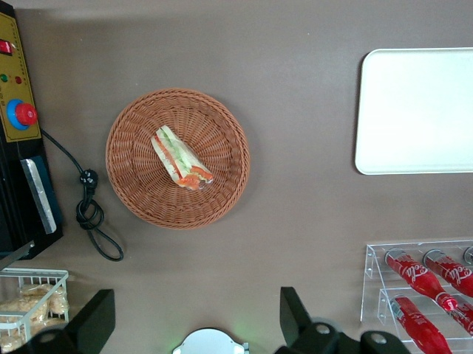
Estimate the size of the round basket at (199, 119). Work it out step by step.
True size ≈ 28.9 cm
Opposite edges: (106, 158), (249, 158)
Apparent size = 249 - 106 = 143 px
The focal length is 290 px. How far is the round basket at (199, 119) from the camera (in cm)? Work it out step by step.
Distance from the camera = focal length × true size / apparent size = 290 × 28.9 / 143 = 58.6 cm
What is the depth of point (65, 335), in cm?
10.2
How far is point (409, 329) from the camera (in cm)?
56.1
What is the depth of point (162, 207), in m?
0.62
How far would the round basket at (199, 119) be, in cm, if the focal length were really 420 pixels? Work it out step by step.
Distance from the camera = focal length × true size / apparent size = 420 × 28.9 / 143 = 84.9 cm
